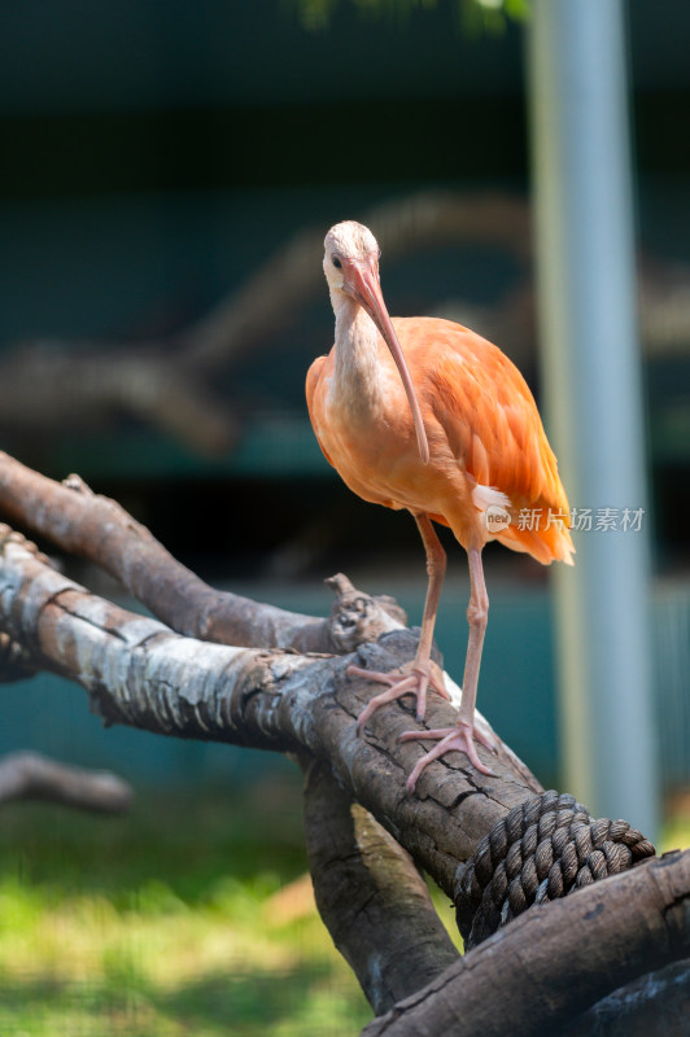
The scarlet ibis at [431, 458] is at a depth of 114.3 centimetres.
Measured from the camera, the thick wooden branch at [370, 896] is 121.4 centimetres away.
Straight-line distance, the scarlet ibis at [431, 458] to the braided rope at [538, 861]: 30.9 centimetres.
